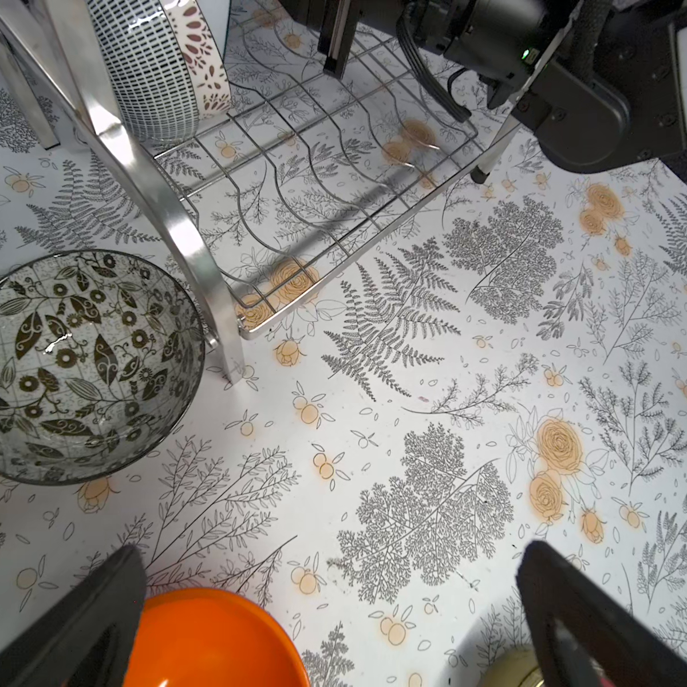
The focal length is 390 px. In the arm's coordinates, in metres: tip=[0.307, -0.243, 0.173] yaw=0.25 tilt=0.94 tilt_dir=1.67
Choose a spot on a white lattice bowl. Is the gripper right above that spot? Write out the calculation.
White lattice bowl: pixel (160, 48)
Going straight down, the gripper lands at: (274, 550)
Offset right in the picture ≈ -0.086 m
Offset up in the picture ≈ 0.226 m
Picture right, in the arm's axes = (cos(yaw), sin(yaw)) = (cos(0.25), sin(0.25)) = (0.969, 0.247)
Picture up, in the arm's axes = (-sin(yaw), cos(yaw)) = (-0.247, 0.969)
Move = offset right * picture right + offset up * picture up = -0.086 * (0.969, 0.247) + 0.226 * (-0.247, 0.969) = (-0.139, 0.198) m
New position = tip + move = (0.307, -0.243) + (-0.139, 0.198) = (0.168, -0.045) m
Length of the move = sqrt((-0.139)^2 + 0.198^2) = 0.242 m
Lined up (within 0.02 m)? 0.242 >= 0.02, so no
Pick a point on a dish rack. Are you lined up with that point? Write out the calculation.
Dish rack: pixel (354, 149)
Going straight down, the gripper lands at: (274, 550)
Offset right in the picture ≈ 0.057 m
Offset up in the picture ≈ 0.327 m
Picture right, in the arm's axes = (cos(yaw), sin(yaw)) = (cos(0.25), sin(0.25)) = (0.969, 0.247)
Picture up, in the arm's axes = (-sin(yaw), cos(yaw)) = (-0.247, 0.969)
Move = offset right * picture right + offset up * picture up = 0.057 * (0.969, 0.247) + 0.327 * (-0.247, 0.969) = (-0.026, 0.331) m
New position = tip + move = (0.307, -0.243) + (-0.026, 0.331) = (0.281, 0.088) m
Length of the move = sqrt((-0.026)^2 + 0.331^2) = 0.332 m
Lined up (within 0.02 m)? 0.332 >= 0.02, so no
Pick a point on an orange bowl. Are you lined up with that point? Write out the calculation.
Orange bowl: pixel (209, 640)
Going straight down, the gripper lands at: (274, 550)
Offset right in the picture ≈ -0.032 m
Offset up in the picture ≈ -0.037 m
Picture right, in the arm's axes = (cos(yaw), sin(yaw)) = (cos(0.25), sin(0.25)) = (0.969, 0.247)
Picture up, in the arm's axes = (-sin(yaw), cos(yaw)) = (-0.247, 0.969)
Move = offset right * picture right + offset up * picture up = -0.032 * (0.969, 0.247) + (-0.037) * (-0.247, 0.969) = (-0.022, -0.044) m
New position = tip + move = (0.307, -0.243) + (-0.022, -0.044) = (0.285, -0.287) m
Length of the move = sqrt((-0.022)^2 + (-0.044)^2) = 0.049 m
Lined up (within 0.02 m)? 0.049 >= 0.02, so no
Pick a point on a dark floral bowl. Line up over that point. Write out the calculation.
Dark floral bowl: pixel (72, 370)
Going straight down, the gripper lands at: (274, 550)
Offset right in the picture ≈ -0.131 m
Offset up in the picture ≈ 0.093 m
Picture right, in the arm's axes = (cos(yaw), sin(yaw)) = (cos(0.25), sin(0.25)) = (0.969, 0.247)
Picture up, in the arm's axes = (-sin(yaw), cos(yaw)) = (-0.247, 0.969)
Move = offset right * picture right + offset up * picture up = -0.131 * (0.969, 0.247) + 0.093 * (-0.247, 0.969) = (-0.150, 0.058) m
New position = tip + move = (0.307, -0.243) + (-0.150, 0.058) = (0.157, -0.185) m
Length of the move = sqrt((-0.150)^2 + 0.058^2) = 0.161 m
Lined up before the move (within 0.02 m)? 0.161 >= 0.02, so no
